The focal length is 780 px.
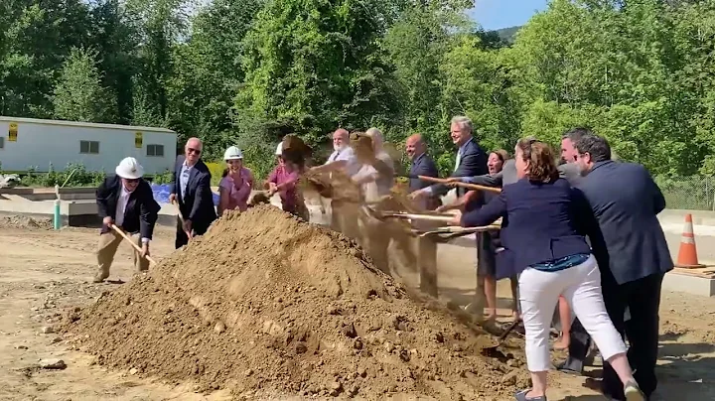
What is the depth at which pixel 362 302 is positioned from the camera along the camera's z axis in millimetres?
5629

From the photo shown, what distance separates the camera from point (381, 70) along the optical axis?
108 ft

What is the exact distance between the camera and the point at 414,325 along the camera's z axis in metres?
5.59

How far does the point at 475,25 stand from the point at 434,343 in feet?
128

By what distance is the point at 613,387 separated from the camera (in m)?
5.09

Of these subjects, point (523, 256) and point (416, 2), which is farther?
point (416, 2)

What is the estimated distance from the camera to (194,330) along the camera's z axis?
5730 millimetres

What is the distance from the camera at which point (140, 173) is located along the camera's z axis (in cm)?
845

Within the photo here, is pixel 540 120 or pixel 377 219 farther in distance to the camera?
pixel 540 120

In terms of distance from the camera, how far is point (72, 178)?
29.0 m

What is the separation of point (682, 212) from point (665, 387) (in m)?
18.3

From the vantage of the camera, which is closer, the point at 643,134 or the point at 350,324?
the point at 350,324

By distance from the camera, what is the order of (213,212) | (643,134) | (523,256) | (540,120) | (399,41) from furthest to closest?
(399,41) > (540,120) > (643,134) > (213,212) > (523,256)

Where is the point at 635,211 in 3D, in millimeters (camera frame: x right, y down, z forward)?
(1742, 72, 4914)

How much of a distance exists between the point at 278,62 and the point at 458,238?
2755 centimetres

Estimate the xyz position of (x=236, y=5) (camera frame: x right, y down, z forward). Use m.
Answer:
(-7.23, -11.70, 46.94)

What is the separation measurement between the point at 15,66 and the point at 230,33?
40.2ft

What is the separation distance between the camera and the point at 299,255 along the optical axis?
6.03 meters

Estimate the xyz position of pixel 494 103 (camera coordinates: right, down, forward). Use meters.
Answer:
(6.93, -4.92, 39.75)

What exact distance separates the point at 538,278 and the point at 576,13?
3223cm

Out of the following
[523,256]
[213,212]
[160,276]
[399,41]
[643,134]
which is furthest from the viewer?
[399,41]

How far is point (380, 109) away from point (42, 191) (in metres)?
14.9

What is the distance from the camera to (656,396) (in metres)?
5.41
